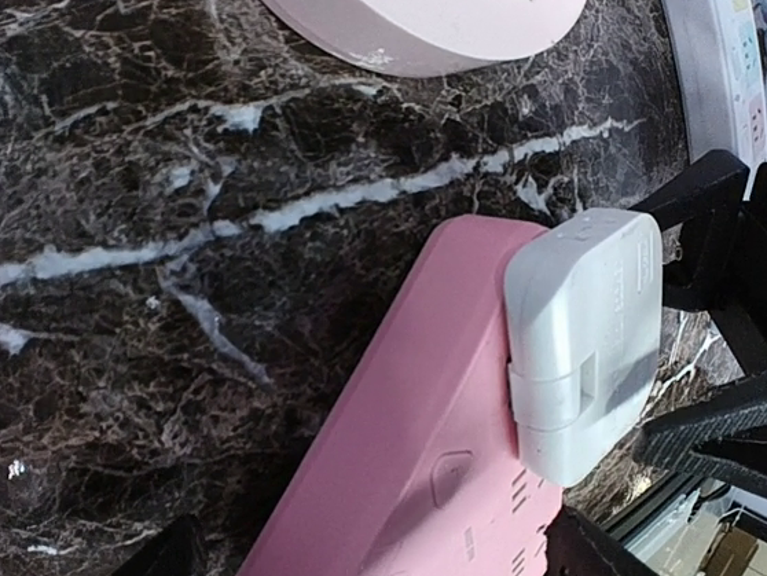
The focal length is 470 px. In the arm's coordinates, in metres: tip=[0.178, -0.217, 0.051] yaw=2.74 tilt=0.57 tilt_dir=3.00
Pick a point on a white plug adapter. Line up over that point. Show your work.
White plug adapter: at (582, 288)
Going straight down, the gripper lands at: (378, 540)
Gap right in the picture ~ 0.043 m
Gap up in the picture ~ 0.051 m
Picture right, in the arm's axes = (cos(yaw), sin(yaw)) = (cos(2.74), sin(2.74)) = (-0.920, 0.391)
Picture up, in the arm's axes = (-sin(yaw), cos(yaw)) = (-0.391, -0.920)
Move = gap right * picture right + gap up * picture up = 0.043 * (-0.920, 0.391) + 0.051 * (-0.391, -0.920) = (-0.060, -0.030) m
New position = tip + move = (0.178, -0.217) + (-0.060, -0.030) = (0.118, -0.247) m
Distance to move = sqrt((-0.060)**2 + (-0.030)**2) = 0.067 m
Lined up before moving (within 0.02 m)? 0.067 >= 0.02, so no
